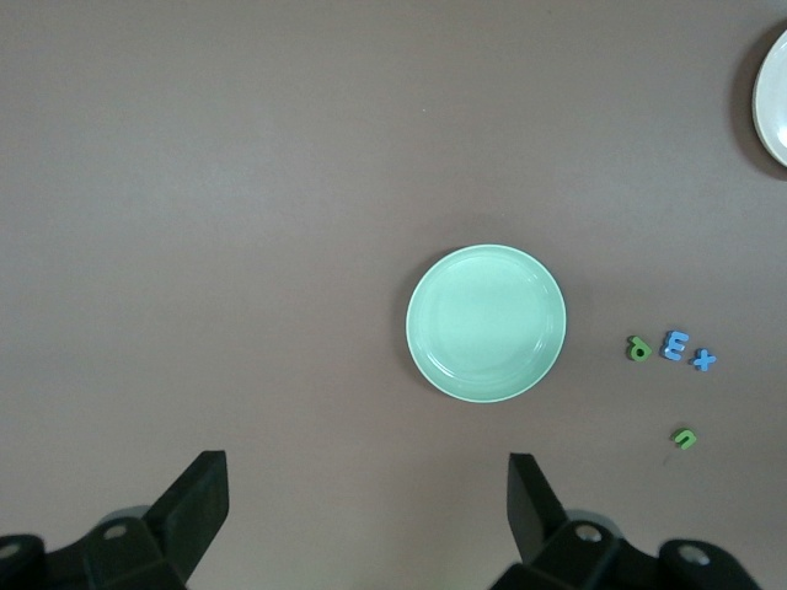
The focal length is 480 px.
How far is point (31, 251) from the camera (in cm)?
58.4
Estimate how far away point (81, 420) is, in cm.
61.7
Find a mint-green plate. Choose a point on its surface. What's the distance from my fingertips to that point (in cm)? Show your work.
Where the fingertips would meet: pixel (367, 480), depth ~ 16.4 cm
Mint-green plate: pixel (487, 307), depth ~ 60.7 cm
Ahead = object depth - fingertip depth = 60.7 - 16.4 = 44.3 cm
Right of the fingertips ~ 12.5 cm
Down from the fingertips ~ -5.3 cm
Straight-line distance = sqrt(ahead**2 + right**2 + down**2) = sqrt(44.3**2 + 12.5**2 + (-5.3)**2) = 46.3 cm
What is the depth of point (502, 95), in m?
0.579
